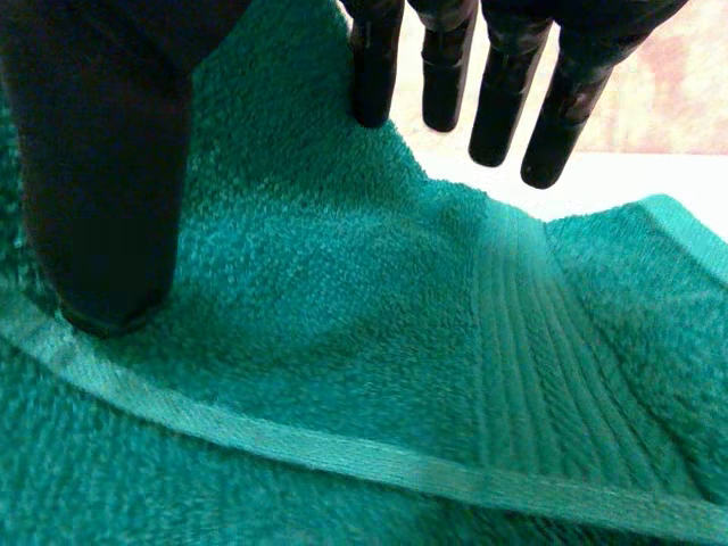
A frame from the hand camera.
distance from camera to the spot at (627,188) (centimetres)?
34.6

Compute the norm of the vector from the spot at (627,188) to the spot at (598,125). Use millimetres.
225

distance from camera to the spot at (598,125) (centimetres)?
52.9

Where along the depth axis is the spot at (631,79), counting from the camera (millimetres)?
493

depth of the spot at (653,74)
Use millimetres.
481

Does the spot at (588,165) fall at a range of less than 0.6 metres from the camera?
Yes

